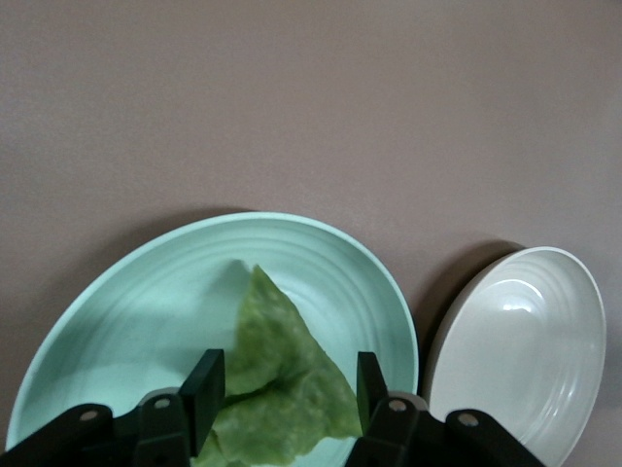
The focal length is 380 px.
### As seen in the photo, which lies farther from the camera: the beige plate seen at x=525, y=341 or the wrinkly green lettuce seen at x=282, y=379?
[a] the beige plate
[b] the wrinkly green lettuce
[a]

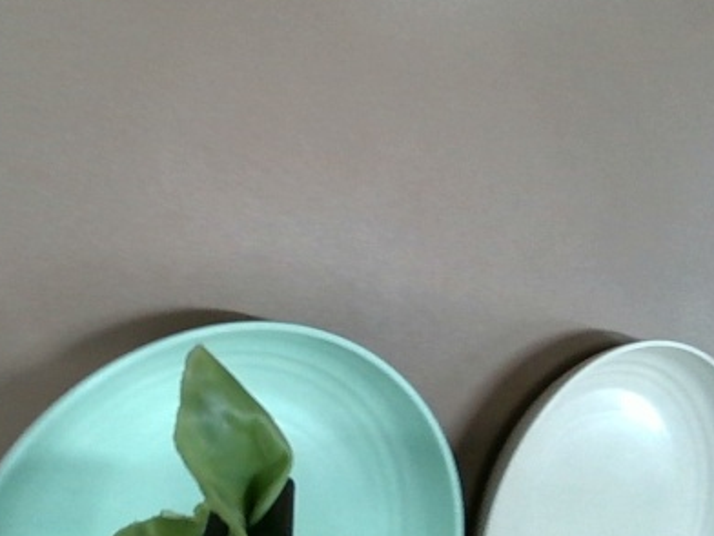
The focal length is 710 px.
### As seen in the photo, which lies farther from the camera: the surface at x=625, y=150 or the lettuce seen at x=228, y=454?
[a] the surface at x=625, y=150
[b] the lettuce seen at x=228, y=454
[a]

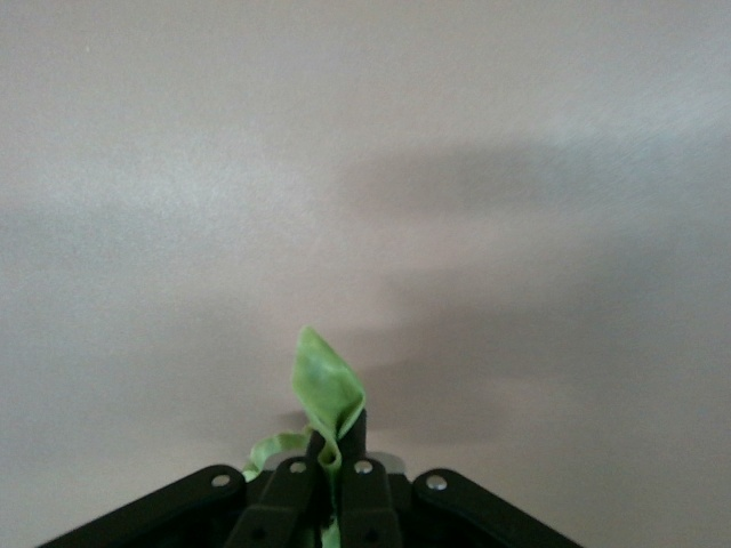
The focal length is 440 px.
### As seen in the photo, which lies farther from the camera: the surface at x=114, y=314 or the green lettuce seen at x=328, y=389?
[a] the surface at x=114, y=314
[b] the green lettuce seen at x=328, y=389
[a]

